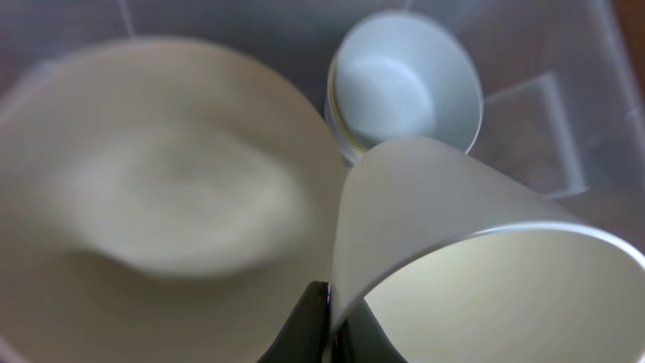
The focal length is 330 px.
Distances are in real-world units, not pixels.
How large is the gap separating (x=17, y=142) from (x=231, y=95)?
0.345 feet

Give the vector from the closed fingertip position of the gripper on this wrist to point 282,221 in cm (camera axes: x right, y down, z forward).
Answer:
(-2.6, -0.9, 11.5)

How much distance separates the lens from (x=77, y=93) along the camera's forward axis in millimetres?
166

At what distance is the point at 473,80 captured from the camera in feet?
0.811

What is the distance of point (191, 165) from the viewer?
0.216 meters

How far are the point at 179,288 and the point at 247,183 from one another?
76 mm

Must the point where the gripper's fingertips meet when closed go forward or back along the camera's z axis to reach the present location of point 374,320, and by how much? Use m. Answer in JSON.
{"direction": "back", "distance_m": 0.025}

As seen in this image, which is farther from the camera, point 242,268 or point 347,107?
point 347,107

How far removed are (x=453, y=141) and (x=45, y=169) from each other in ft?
0.881

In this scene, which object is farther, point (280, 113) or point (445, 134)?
point (445, 134)

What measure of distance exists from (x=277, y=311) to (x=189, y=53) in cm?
14.6

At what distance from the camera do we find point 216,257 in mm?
209

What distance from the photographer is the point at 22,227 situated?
0.162 metres

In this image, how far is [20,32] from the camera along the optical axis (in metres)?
0.216

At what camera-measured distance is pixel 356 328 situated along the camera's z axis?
0.066 metres

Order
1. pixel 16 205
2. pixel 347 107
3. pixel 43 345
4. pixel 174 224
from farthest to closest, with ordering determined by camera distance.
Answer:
pixel 347 107, pixel 174 224, pixel 16 205, pixel 43 345

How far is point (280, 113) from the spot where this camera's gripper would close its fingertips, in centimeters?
12.5

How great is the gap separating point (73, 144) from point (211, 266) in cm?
10.3

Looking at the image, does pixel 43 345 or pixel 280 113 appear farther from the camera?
pixel 280 113

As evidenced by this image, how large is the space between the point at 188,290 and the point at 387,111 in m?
0.202

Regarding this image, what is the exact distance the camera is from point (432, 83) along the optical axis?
0.264 meters

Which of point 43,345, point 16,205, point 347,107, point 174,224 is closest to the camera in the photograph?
point 43,345

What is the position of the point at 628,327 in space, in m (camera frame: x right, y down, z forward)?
(0.086, 0.041, 0.092)

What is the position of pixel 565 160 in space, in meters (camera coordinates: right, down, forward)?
(0.174, -0.015, 0.234)

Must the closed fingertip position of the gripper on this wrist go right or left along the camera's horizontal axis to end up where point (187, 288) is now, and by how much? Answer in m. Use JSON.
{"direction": "left", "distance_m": 0.082}

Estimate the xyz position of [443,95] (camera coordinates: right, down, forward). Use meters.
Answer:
(0.096, -0.070, 0.263)

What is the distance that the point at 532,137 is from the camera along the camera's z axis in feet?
0.835
